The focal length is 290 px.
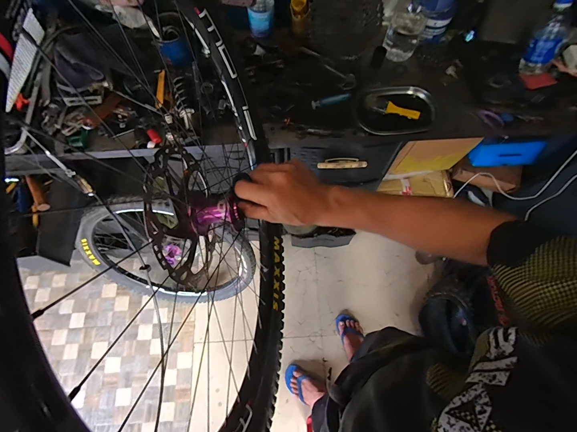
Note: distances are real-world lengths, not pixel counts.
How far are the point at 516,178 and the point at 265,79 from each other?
38.70 inches

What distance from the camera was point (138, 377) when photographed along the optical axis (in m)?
1.336

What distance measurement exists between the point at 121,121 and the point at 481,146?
1.156m

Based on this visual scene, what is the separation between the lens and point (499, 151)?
103.5 cm

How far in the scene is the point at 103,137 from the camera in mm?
745

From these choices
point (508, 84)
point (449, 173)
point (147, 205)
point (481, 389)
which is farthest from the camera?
point (449, 173)

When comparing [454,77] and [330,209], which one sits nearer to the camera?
[330,209]

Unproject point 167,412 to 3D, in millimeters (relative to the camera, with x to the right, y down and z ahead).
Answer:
(-526, 856, 1264)

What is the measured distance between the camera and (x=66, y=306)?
4.650ft

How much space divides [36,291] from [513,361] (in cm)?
188.1

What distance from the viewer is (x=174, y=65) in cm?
79.4

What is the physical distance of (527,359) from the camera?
0.225 m

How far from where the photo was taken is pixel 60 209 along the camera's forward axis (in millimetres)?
853

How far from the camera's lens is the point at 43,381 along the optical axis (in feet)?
0.462

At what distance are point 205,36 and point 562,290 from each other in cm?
55.3

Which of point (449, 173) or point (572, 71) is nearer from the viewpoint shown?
point (572, 71)

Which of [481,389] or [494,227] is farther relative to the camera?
[494,227]

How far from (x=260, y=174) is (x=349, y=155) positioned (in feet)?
1.659

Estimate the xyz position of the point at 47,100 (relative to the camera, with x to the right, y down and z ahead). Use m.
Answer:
(-0.567, -0.273, 0.684)

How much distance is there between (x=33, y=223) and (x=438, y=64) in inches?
50.24

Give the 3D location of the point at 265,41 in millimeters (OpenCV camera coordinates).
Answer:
(-71, -527, 877)

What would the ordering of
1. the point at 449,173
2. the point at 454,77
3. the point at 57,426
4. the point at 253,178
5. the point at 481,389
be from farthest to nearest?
the point at 449,173 → the point at 454,77 → the point at 253,178 → the point at 481,389 → the point at 57,426

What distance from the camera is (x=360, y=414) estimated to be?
1.206 feet
